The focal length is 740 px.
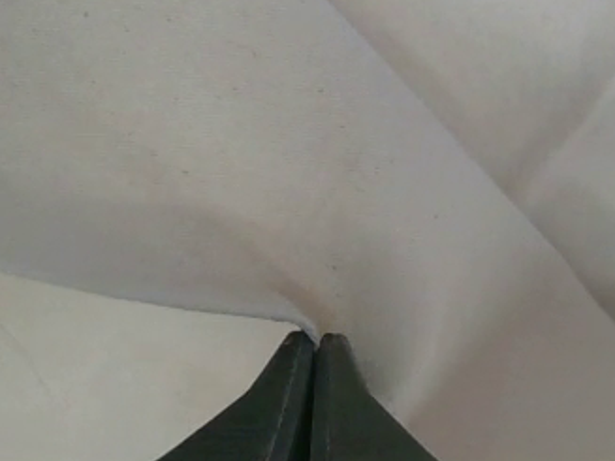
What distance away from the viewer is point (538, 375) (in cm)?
20.5

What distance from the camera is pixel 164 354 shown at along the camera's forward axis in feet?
0.746

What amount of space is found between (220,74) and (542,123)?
0.091 m

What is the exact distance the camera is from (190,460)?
8.4cm

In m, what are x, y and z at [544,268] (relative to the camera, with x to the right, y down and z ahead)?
(0.070, 0.011, 0.215)

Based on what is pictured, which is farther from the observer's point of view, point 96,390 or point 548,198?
point 96,390

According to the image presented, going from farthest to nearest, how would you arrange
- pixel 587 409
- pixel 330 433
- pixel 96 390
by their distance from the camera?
1. pixel 96 390
2. pixel 587 409
3. pixel 330 433

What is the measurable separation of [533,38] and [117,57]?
11.3 cm

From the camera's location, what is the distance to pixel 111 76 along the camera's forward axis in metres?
0.200

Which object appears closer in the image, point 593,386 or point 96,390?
point 593,386

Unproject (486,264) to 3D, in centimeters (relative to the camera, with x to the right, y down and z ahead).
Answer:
(5.2, 1.0, 21.0)

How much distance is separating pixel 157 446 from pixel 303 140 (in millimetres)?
110

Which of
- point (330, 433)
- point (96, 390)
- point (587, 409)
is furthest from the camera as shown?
point (96, 390)

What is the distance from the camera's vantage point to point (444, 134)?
207mm

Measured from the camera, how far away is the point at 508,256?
212mm

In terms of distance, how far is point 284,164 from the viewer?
20.2 cm

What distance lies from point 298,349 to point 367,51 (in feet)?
0.325

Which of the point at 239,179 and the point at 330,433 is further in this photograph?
the point at 239,179

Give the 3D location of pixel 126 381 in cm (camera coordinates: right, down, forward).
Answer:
(-5.6, 4.7, 23.1)

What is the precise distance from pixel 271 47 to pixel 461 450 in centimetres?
11.9

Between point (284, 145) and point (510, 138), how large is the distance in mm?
65

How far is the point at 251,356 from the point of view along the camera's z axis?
22.3 centimetres

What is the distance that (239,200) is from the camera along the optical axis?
0.204 metres
